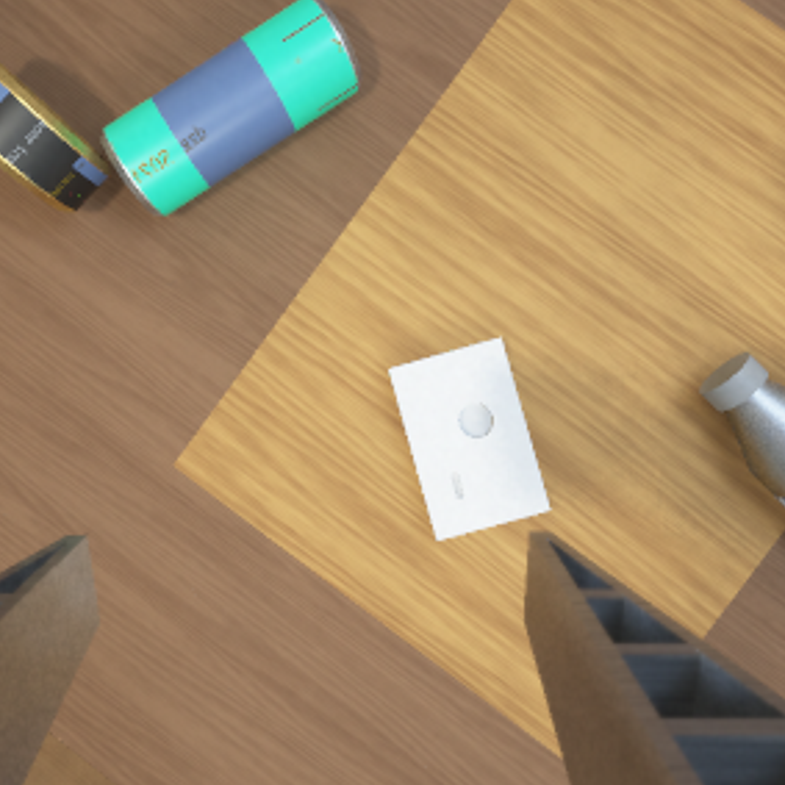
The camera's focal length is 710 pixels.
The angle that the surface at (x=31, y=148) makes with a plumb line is 49 degrees.
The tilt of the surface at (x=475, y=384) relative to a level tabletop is 0 degrees.
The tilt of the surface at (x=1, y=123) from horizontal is 20 degrees.
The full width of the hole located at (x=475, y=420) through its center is 0.019 m.
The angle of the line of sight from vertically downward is 1 degree.
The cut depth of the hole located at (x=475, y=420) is 0.008 m.
